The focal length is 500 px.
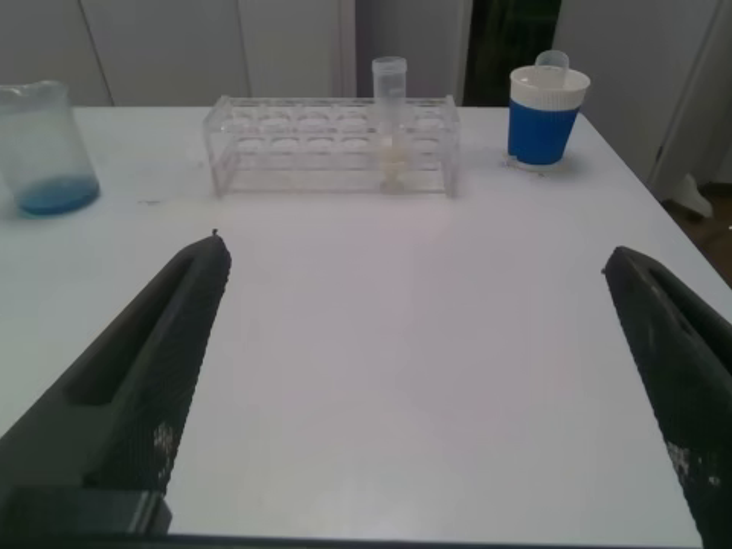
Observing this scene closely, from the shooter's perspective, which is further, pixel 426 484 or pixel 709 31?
pixel 709 31

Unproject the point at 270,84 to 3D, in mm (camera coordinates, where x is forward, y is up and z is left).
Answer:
(1330, 507, 254)

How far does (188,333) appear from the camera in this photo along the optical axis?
0.096 metres

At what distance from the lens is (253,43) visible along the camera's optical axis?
4.261 feet

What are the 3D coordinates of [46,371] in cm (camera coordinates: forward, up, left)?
(32.6, -6.4, 20.9)

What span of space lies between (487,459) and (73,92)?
1.548 meters

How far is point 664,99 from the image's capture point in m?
1.455

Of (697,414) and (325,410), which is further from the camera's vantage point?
(325,410)

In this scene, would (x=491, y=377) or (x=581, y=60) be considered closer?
(x=491, y=377)

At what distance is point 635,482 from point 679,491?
22 mm

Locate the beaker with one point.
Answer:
(32, 145)

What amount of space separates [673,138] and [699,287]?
1398 mm

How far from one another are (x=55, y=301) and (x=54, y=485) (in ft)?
1.223

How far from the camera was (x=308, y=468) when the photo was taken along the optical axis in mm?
269

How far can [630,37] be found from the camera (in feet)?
4.562

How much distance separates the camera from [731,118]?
1624mm

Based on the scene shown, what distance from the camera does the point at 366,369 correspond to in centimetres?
32.1

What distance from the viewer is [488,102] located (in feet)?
8.113
